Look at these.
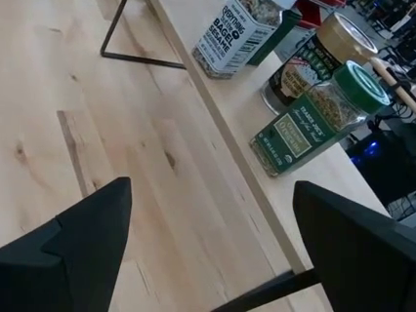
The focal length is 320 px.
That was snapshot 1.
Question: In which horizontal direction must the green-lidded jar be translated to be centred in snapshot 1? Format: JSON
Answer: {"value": "left"}

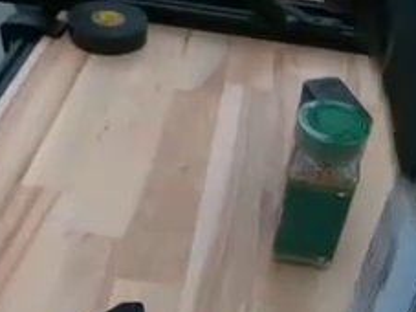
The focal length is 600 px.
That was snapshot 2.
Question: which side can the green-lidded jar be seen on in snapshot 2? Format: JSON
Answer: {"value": "right"}

